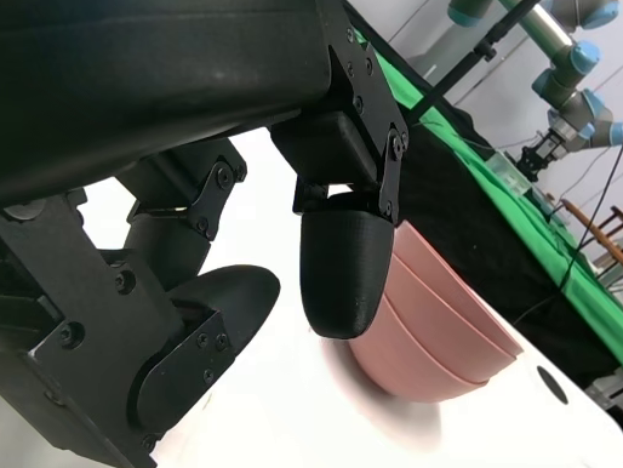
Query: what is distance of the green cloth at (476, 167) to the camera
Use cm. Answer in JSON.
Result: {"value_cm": 97.9}
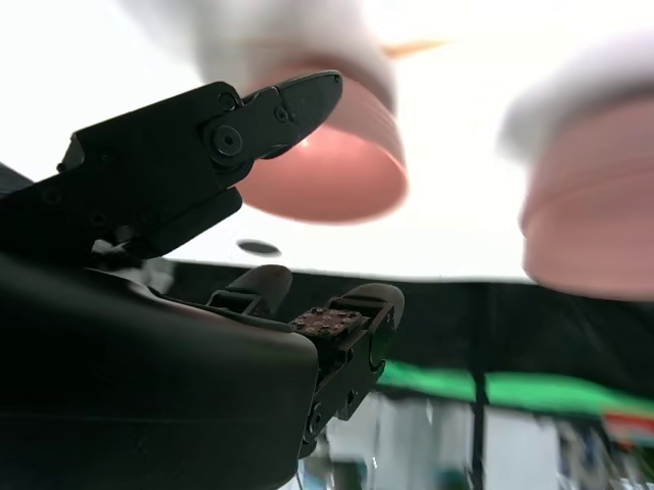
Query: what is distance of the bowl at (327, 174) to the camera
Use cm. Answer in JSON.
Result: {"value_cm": 29.6}
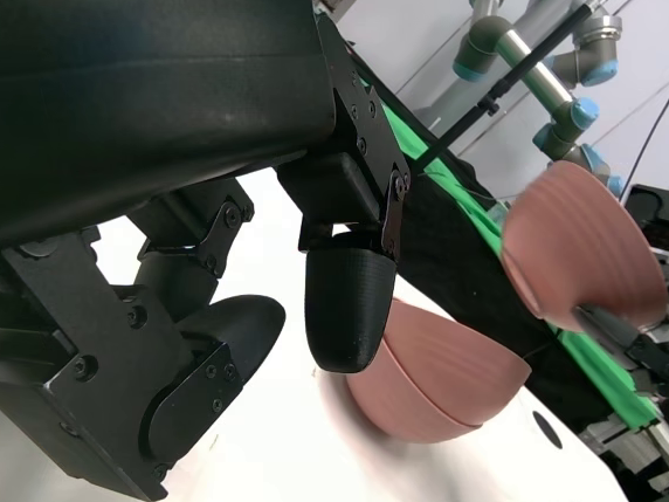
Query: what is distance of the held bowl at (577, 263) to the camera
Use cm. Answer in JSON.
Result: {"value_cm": 27.7}
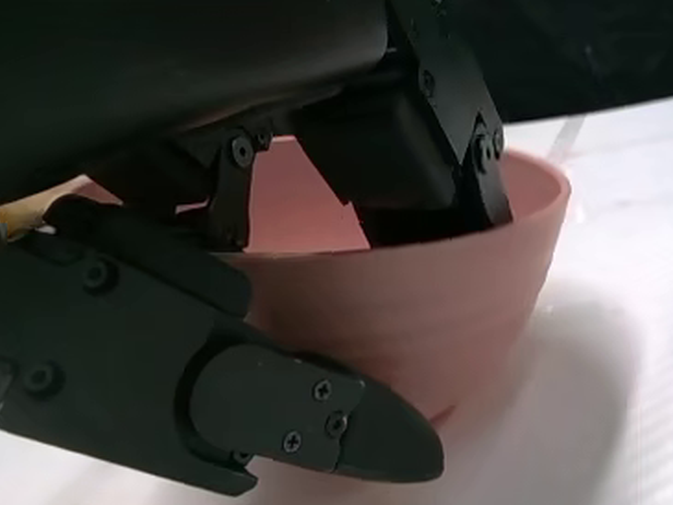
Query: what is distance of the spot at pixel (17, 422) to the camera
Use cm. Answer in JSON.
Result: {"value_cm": 8.3}
